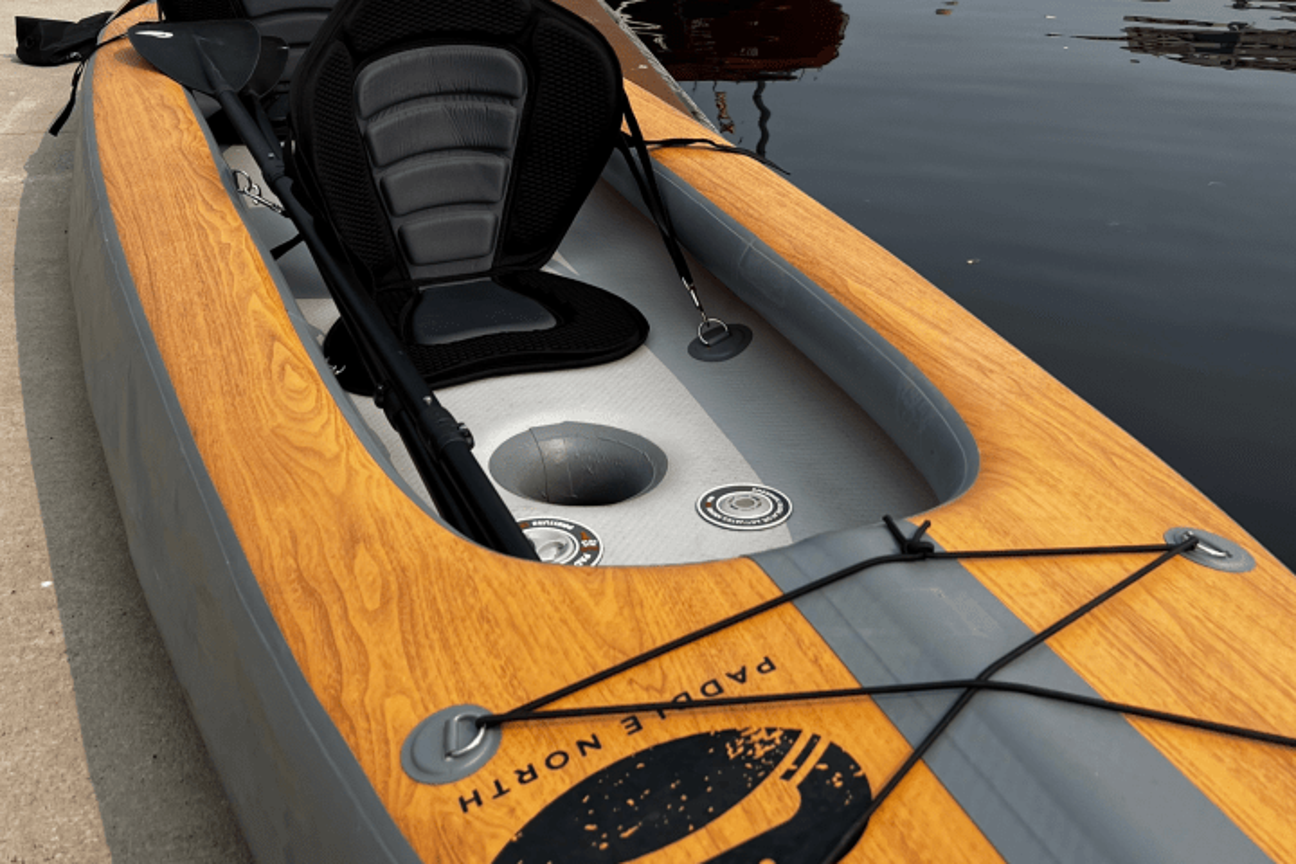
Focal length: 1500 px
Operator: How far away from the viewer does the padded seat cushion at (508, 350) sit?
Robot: Somewhere near 1621 millimetres.
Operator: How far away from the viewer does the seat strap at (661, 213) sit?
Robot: Somewhere near 1718 millimetres.
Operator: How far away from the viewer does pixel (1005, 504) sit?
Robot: Somewhere near 1218 millimetres.
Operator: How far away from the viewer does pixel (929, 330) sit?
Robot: Somewhere near 1453 millimetres.
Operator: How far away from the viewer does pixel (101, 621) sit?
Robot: Somewhere near 1484 millimetres.
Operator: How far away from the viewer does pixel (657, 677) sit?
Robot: Somewhere near 1076 millimetres.
